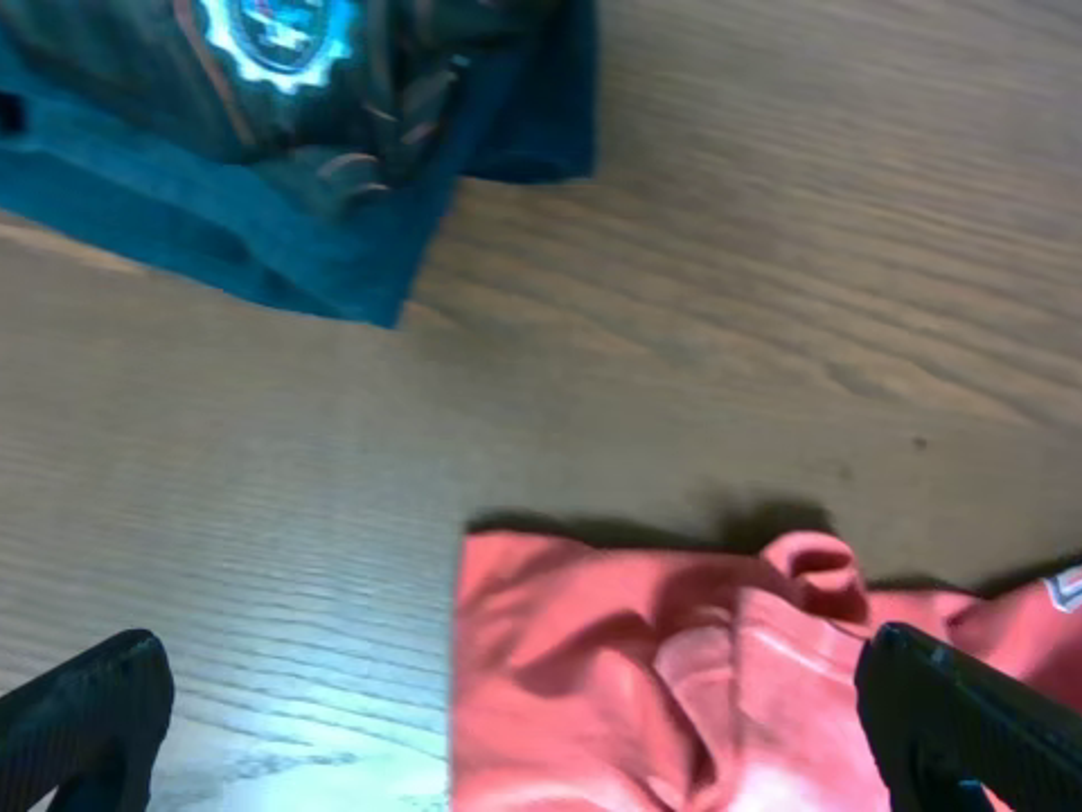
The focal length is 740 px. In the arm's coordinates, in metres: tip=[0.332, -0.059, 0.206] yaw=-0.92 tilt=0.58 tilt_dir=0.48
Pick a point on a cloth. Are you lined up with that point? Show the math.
Cloth: pixel (654, 695)
Going straight down, the gripper lands at: (456, 543)
Offset right in the picture ≈ 0.069 m
Offset up in the picture ≈ -0.049 m
Picture right, in the arm's axes = (cos(yaw), sin(yaw)) = (cos(-0.92), sin(-0.92)) = (0.606, -0.796)
Picture up, in the arm's axes = (-sin(yaw), cos(yaw)) = (0.796, 0.606)
Move = offset right × picture right + offset up × picture up = 0.069 × (0.606, -0.796) + (-0.049) × (0.796, 0.606) = (0.003, -0.085) m
Goal = tip + move = (0.332, -0.059) + (0.003, -0.085) = (0.335, -0.144) m
Distance to move = √(0.003² + (-0.085)²) = 0.085 m
Lined up (within 0.02 m)? 0.085 ≥ 0.02, so no
